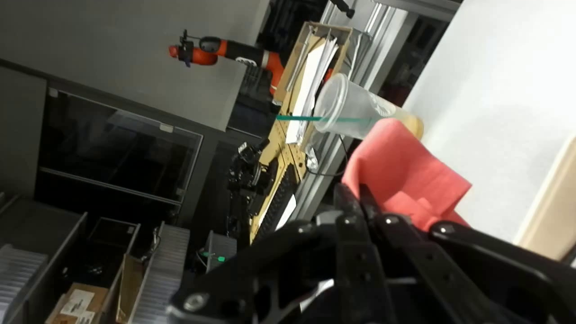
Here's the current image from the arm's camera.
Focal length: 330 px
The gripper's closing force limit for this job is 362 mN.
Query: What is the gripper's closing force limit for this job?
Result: 362 mN
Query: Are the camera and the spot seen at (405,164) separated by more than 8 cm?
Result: yes
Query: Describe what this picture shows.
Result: A black gripper holds a red cloth-like piece beside a white surface and a clear plastic cup, with an orange and black robot arm, a keyboard and cardboard boxes in the background of a tilted indoor view.
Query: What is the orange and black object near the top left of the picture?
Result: A robot arm
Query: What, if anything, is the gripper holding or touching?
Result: The gripper is holding a piece of red or pinkish cloth-like material.
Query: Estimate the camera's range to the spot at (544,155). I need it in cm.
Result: 35.8
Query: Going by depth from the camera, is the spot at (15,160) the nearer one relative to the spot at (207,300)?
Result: no
